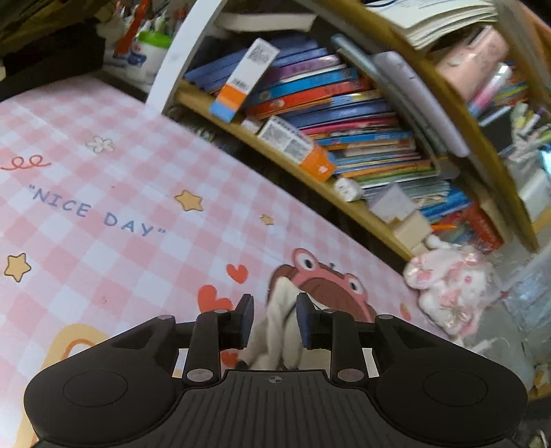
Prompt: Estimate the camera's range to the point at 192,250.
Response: 23.8 centimetres

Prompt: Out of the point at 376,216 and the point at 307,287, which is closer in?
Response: the point at 307,287

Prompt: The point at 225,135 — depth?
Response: 45.4 centimetres

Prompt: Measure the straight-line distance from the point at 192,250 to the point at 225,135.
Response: 29.7 centimetres

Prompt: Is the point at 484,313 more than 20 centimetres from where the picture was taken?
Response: yes

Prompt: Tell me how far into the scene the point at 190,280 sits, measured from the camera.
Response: 21.5 centimetres

